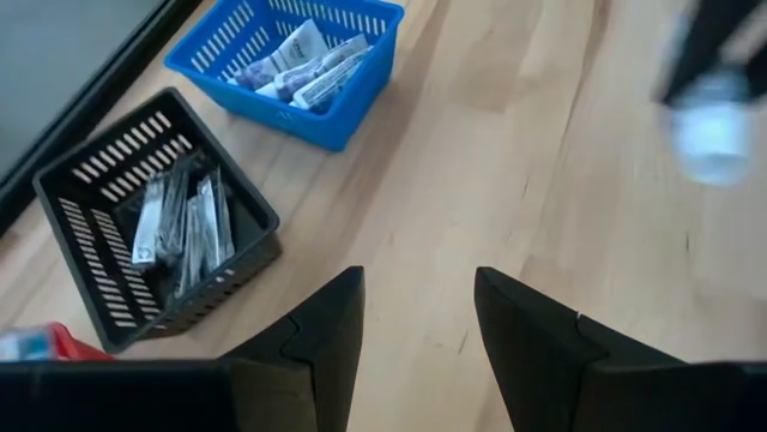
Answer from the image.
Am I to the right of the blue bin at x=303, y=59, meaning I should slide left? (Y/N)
Y

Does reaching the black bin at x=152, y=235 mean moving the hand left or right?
Left, no doubt.

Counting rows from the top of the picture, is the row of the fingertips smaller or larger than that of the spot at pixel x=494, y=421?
The row number is smaller for the fingertips.

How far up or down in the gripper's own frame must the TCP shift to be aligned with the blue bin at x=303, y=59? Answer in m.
The TCP, moving up or down in gripper coordinates to center on the blue bin at x=303, y=59, needs to go 0.071 m up.

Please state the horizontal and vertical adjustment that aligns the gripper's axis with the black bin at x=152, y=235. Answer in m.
It's 0.177 m left and 0.049 m down in the gripper's frame.

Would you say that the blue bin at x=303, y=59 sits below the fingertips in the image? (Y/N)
N.

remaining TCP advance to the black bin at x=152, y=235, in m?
0.156 m ahead.

